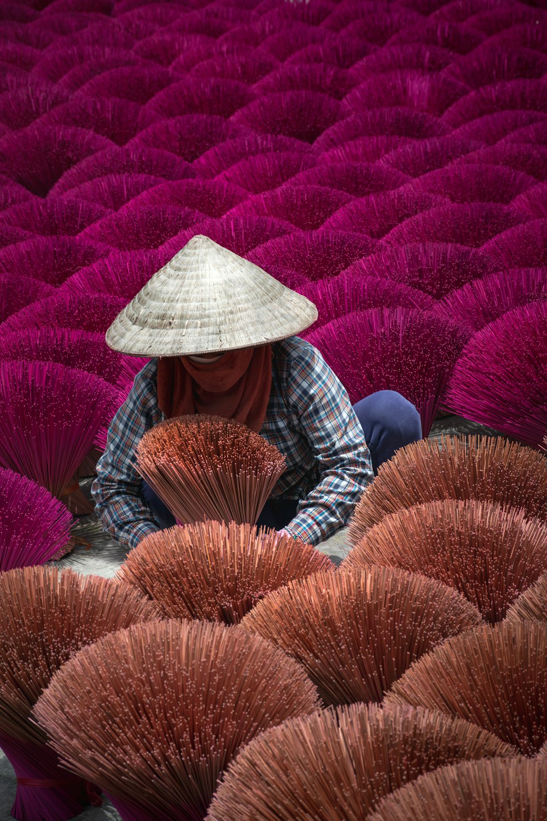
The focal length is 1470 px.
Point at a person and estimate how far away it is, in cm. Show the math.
Location: (246, 383)
Edge pixels: (123, 312), (369, 482)
Size in the image = sqrt((369 - 123)^2 + (482 - 312)^2) = 299 px
Real size ≈ 60.1 cm
Distance = focal length * real size / size in the image = 1470 * 60.1 / 299 = 295.5 cm
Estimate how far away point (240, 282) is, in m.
2.913
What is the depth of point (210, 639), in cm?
224.9
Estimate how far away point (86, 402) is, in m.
3.367
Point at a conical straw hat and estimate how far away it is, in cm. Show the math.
Location: (208, 307)
Edge pixels: (116, 317), (312, 302)
Size in the image = sqrt((312 - 116)^2 + (317 - 302)^2) = 197 px
Real size ≈ 38.6 cm
Distance = focal length * real size / size in the image = 1470 * 38.6 / 197 = 288.0 cm
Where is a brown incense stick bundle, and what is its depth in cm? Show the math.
Location: (359, 626)
Edge pixels: (239, 628), (479, 617)
Size in the image = sqrt((479 - 239)^2 + (628 - 617)^2) = 240 px
Real size ≈ 38.0 cm
Distance = focal length * real size / size in the image = 1470 * 38.0 / 240 = 232.8 cm
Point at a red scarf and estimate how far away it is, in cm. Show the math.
Location: (218, 386)
Edge pixels: (157, 387), (271, 384)
Size in the image = sqrt((271 - 157)^2 + (387 - 384)^2) = 114 px
Real size ≈ 22.8 cm
Distance = focal length * real size / size in the image = 1470 * 22.8 / 114 = 294.0 cm
